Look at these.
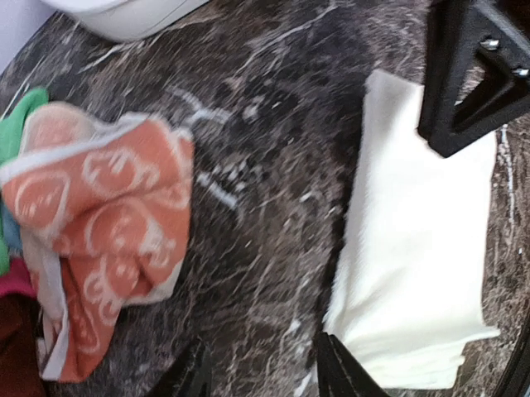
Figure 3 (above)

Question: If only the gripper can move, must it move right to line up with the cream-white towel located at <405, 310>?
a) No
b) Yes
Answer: b

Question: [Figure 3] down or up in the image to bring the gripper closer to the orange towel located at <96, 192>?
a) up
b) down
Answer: a

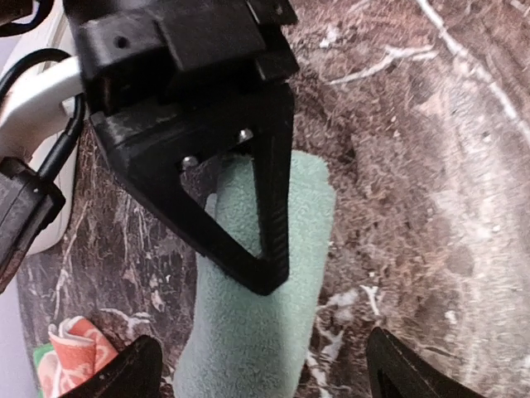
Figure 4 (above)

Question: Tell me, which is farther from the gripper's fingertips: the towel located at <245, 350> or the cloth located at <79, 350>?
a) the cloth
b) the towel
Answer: a

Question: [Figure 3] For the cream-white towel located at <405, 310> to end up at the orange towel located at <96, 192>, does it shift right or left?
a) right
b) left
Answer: b

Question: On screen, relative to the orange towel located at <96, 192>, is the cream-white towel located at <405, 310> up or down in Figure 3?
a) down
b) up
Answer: a

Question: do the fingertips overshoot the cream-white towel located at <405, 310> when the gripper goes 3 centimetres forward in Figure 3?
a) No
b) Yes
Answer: a

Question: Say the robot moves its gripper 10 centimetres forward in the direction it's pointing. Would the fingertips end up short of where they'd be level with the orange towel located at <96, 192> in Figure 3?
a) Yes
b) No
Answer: b

